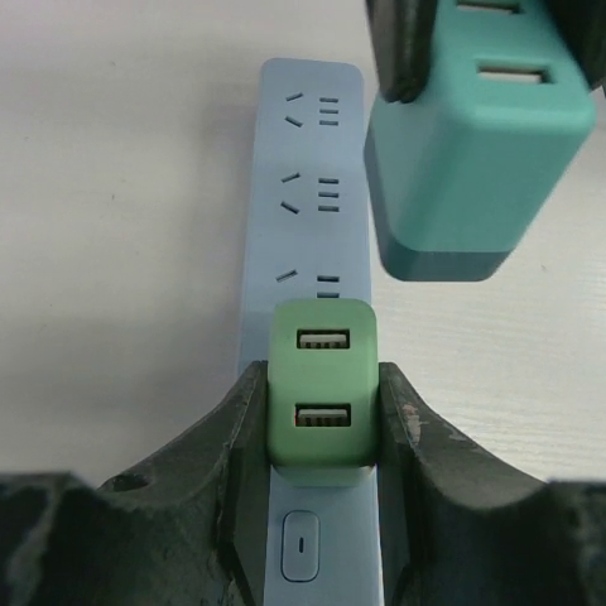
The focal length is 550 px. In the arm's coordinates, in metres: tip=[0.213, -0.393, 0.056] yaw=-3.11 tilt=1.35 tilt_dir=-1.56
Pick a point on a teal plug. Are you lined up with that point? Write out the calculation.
Teal plug: pixel (471, 150)
Going straight down, the gripper lands at: (326, 373)
Error right in the picture ≈ 0.015 m
Error up in the picture ≈ 0.007 m
Picture right, in the arm's axes = (cos(yaw), sin(yaw)) = (cos(-3.11), sin(-3.11)) = (-1.000, -0.032)
Picture up, in the arm's axes = (-sin(yaw), cos(yaw)) = (0.032, -1.000)
Move = error right · picture right + error up · picture up = 0.015 · (-1.000, -0.032) + 0.007 · (0.032, -1.000) = (-0.015, -0.007) m
Target = tip + move = (0.213, -0.393) + (-0.015, -0.007) = (0.198, -0.400) m
Distance to move = √((-0.015)² + (-0.007)²) = 0.017 m
Lined up (within 0.02 m)? 0.017 < 0.02, so yes
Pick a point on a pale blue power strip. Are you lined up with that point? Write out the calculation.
Pale blue power strip: pixel (307, 224)
Going straight down, the gripper lands at: (326, 373)
Error right in the picture ≈ -0.005 m
Error up in the picture ≈ 0.064 m
Picture right, in the arm's axes = (cos(yaw), sin(yaw)) = (cos(-3.11), sin(-3.11)) = (-1.000, -0.032)
Picture up, in the arm's axes = (-sin(yaw), cos(yaw)) = (0.032, -1.000)
Move = error right · picture right + error up · picture up = -0.005 · (-1.000, -0.032) + 0.064 · (0.032, -1.000) = (0.007, -0.064) m
Target = tip + move = (0.213, -0.393) + (0.007, -0.064) = (0.220, -0.457) m
Distance to move = √(0.007² + (-0.064)²) = 0.064 m
Lined up (within 0.02 m)? 0.064 ≥ 0.02, so no
